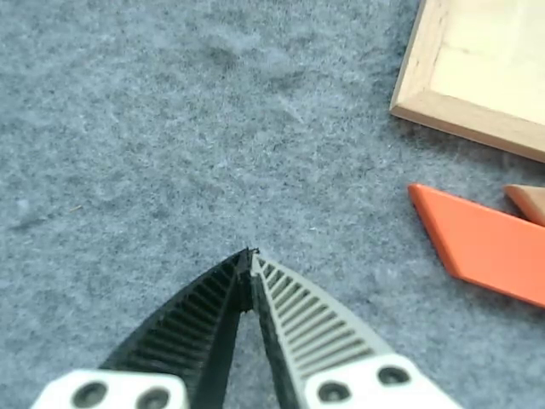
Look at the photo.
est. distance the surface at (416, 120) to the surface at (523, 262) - 5.8 centimetres
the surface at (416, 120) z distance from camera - 13.6 centimetres
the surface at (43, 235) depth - 13.5 centimetres
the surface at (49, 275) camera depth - 13.4 centimetres
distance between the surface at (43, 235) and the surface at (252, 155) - 7.8 centimetres
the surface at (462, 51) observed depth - 13.9 centimetres
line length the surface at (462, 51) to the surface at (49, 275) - 16.6 centimetres
